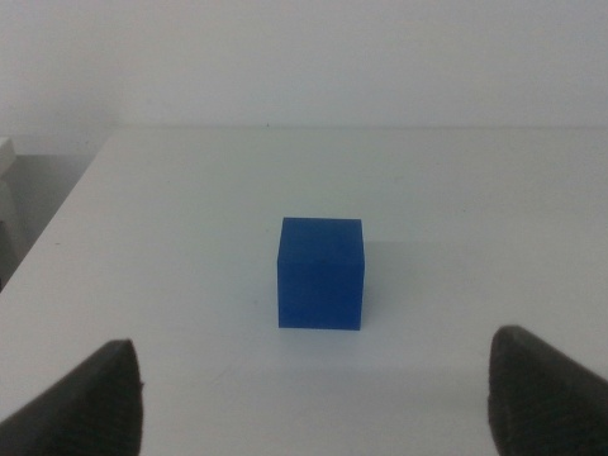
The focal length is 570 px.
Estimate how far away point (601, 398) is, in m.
0.085
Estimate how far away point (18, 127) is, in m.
0.635
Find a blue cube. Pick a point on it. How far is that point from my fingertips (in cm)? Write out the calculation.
Where the fingertips would meet: pixel (325, 368), depth ≈ 11.9 cm
Blue cube: pixel (319, 264), depth ≈ 32.4 cm
Ahead = object depth - fingertip depth = 32.4 - 11.9 = 20.5 cm
Right of the fingertips ≈ 0.3 cm
Down from the fingertips ≈ -1.0 cm
Straight-line distance = √(ahead² + right² + down²) = √(20.5² + 0.3² + (-1.0)²) = 20.5 cm
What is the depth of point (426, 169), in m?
0.541
